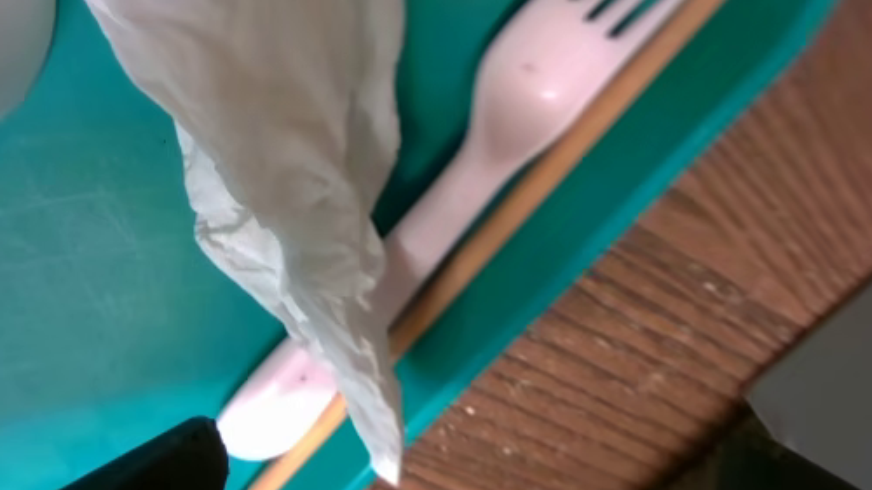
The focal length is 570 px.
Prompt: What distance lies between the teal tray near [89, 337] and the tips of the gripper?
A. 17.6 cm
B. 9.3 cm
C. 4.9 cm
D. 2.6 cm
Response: B.

